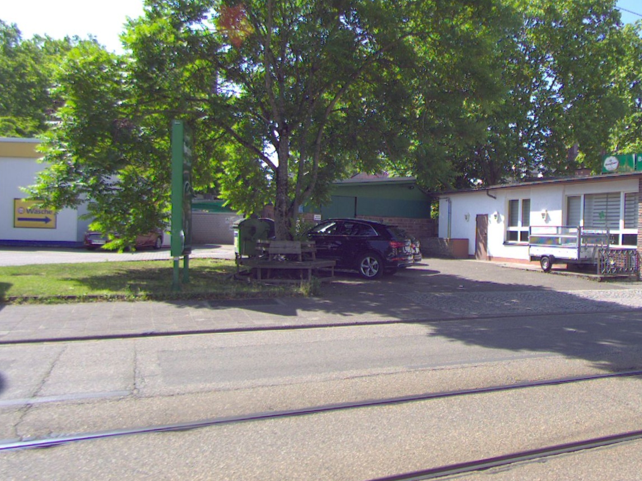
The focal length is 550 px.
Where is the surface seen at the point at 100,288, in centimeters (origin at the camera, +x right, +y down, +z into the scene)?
(-400, 84, 1060)

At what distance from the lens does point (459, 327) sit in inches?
322

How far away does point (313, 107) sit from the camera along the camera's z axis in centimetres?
1365

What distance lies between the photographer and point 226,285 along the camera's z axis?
36.6 ft

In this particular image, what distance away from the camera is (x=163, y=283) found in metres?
11.2

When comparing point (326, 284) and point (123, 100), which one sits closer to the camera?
point (326, 284)

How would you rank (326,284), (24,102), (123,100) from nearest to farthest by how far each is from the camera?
(326,284)
(123,100)
(24,102)

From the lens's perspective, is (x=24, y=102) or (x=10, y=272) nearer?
(x=10, y=272)

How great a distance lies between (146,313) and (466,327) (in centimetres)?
496

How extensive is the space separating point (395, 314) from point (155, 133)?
8.31 metres

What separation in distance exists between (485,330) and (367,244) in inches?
310

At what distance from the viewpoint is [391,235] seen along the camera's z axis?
15.2 m

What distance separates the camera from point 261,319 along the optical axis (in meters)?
8.61

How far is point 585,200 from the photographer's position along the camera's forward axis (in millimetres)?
19468

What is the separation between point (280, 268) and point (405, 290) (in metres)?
3.10

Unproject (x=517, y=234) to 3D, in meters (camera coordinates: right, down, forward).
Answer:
(8.38, -0.26, 22.75)

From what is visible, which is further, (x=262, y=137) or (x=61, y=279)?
(x=262, y=137)

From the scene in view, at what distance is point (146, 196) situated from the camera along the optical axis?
14.7m

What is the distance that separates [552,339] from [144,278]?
8113 millimetres

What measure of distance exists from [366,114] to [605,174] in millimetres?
9704

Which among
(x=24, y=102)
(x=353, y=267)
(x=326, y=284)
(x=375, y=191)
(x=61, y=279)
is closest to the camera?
(x=61, y=279)

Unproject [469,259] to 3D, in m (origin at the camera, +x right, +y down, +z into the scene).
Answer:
(5.83, 0.70, 21.02)

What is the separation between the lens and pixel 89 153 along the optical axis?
12.2 meters
